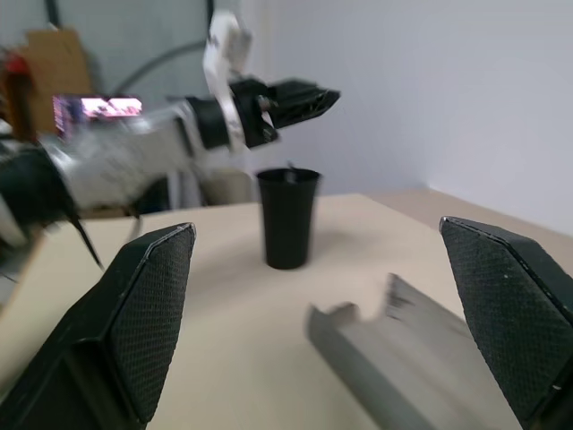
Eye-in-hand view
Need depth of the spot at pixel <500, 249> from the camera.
about 7.5 centimetres
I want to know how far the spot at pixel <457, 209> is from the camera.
about 71.2 centimetres
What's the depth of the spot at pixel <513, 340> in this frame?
about 6.9 centimetres
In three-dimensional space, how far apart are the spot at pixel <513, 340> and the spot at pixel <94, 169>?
about 29.3 centimetres
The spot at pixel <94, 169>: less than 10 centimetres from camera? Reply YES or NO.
NO
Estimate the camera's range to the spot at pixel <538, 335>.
about 6.3 centimetres
